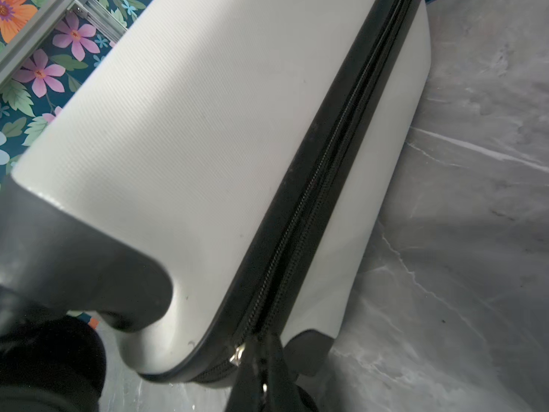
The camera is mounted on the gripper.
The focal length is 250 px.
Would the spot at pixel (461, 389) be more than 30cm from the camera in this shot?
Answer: nope
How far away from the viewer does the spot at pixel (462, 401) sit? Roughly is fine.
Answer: 16cm
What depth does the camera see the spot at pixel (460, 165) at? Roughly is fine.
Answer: 22cm
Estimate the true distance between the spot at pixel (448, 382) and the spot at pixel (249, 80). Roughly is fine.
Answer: 21cm
